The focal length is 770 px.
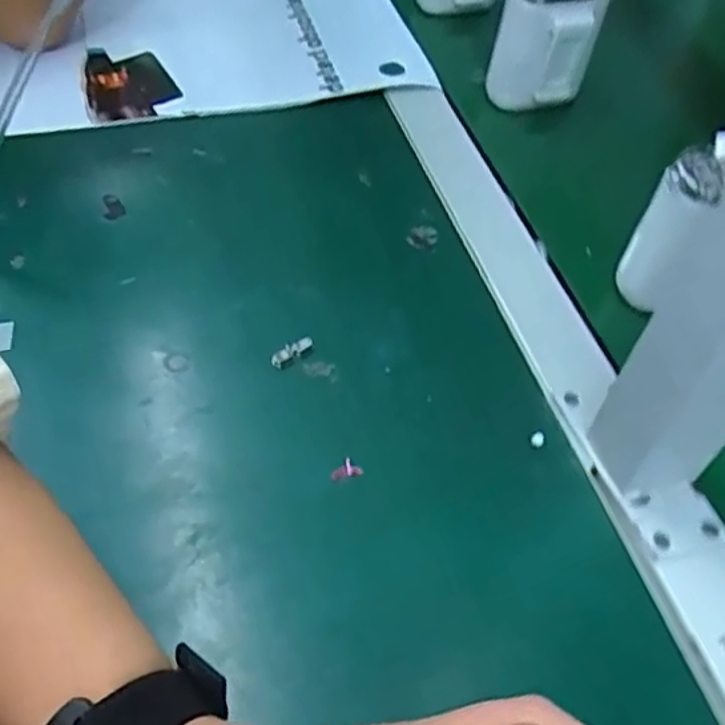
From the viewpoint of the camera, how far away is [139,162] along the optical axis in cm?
52.8

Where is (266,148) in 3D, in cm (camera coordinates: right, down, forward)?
(-6.6, -14.3, 53.4)

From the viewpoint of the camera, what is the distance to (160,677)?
23.4cm

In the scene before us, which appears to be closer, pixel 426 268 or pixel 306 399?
pixel 306 399

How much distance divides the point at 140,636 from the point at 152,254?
0.900 ft

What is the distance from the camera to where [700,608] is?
34.0 cm

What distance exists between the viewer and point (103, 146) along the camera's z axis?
1.788ft

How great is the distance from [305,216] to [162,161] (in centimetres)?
10.8

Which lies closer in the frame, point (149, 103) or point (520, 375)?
point (520, 375)

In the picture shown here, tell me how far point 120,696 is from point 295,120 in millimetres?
438

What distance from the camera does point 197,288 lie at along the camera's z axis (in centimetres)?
45.3

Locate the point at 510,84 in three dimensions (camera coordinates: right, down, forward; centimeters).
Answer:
(10.2, -19.6, 59.2)

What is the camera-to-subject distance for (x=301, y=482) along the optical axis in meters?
0.365

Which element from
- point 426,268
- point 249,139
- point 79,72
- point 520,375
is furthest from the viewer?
point 79,72

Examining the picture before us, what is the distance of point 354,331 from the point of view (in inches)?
17.19

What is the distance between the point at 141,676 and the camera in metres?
0.230

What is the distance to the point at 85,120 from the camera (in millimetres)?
541

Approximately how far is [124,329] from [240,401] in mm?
92

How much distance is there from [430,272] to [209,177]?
158mm

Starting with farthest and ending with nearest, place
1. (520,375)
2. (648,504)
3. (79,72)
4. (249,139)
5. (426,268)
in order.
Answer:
1. (79,72)
2. (249,139)
3. (426,268)
4. (520,375)
5. (648,504)

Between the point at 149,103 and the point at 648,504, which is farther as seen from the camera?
the point at 149,103

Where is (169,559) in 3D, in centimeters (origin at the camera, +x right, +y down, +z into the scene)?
(-8.5, 8.7, 32.8)

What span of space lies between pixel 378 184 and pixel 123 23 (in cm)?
29.8
